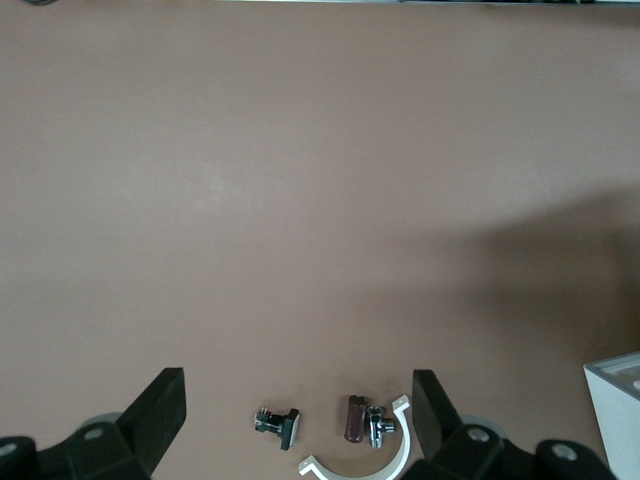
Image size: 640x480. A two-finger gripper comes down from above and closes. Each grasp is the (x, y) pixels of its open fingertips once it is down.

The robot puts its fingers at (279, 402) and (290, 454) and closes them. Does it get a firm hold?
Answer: Yes

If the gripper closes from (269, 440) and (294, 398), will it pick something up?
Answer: Yes

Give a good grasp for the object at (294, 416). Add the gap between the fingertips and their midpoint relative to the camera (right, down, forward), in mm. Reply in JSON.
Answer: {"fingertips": [[281, 453], [287, 400]], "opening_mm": 87, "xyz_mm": [-60, 281, 595]}

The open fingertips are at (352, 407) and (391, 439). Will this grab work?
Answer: No

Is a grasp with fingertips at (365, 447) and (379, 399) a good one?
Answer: Yes

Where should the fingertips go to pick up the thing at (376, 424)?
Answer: [[354, 446], [377, 398]]

